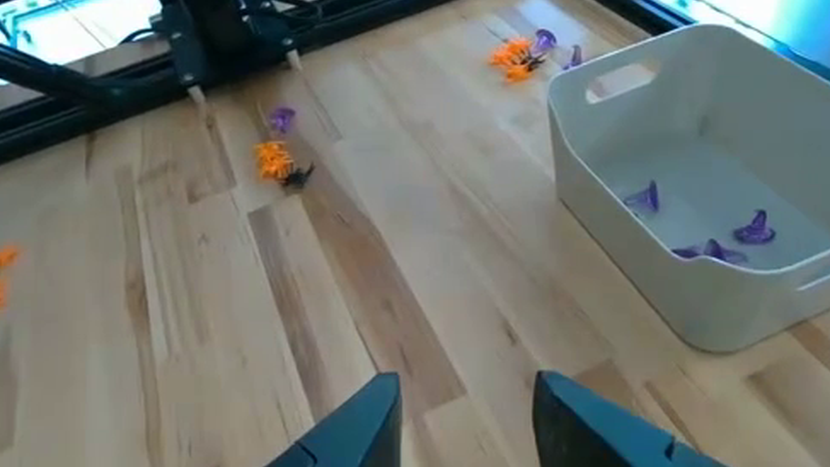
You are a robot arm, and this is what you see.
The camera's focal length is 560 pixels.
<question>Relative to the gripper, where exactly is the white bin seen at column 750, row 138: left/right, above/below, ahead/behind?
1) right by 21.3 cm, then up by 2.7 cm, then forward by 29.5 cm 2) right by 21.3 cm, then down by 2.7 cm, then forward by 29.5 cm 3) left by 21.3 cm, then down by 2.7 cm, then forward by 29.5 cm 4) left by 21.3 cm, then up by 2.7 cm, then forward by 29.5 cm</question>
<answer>1)</answer>
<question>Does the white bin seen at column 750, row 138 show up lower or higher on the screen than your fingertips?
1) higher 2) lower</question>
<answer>1)</answer>
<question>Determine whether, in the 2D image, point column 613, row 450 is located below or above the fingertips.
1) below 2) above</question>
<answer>1)</answer>
